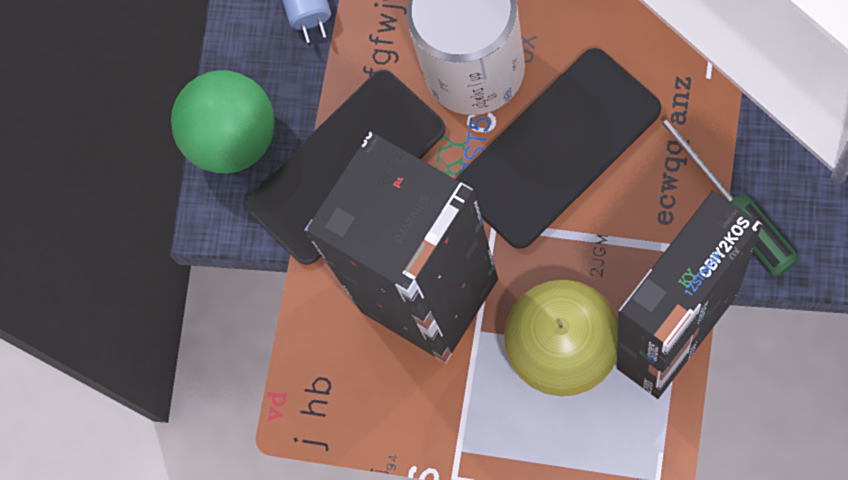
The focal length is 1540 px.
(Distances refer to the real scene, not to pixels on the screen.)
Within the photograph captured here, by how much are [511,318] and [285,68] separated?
0.892ft

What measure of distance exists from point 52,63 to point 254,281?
1.882 ft

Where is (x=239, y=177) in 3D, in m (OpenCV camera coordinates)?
(-0.135, -0.046, 1.131)

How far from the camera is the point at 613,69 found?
1.11m

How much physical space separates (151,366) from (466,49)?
1.00 metres

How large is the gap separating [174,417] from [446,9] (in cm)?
108.8

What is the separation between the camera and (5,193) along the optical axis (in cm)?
142.8

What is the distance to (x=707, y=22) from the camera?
1114 mm

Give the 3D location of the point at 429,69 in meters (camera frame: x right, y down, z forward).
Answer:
(0.004, -0.117, 1.060)

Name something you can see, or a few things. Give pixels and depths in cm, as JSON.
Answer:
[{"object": "screwdriver", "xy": [770, 236], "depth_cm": 105.0}, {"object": "can", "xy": [468, 51], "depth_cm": 101.8}]

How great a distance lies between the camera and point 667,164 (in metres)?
1.10

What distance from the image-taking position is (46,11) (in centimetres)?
149.5

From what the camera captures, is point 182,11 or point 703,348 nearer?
point 703,348

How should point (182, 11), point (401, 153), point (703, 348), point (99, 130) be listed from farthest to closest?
point (182, 11)
point (99, 130)
point (703, 348)
point (401, 153)

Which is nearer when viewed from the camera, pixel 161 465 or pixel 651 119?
pixel 651 119

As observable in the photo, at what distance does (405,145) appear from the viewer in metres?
1.11

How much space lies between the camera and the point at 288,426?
1.08 meters

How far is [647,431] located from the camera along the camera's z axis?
1.05 m
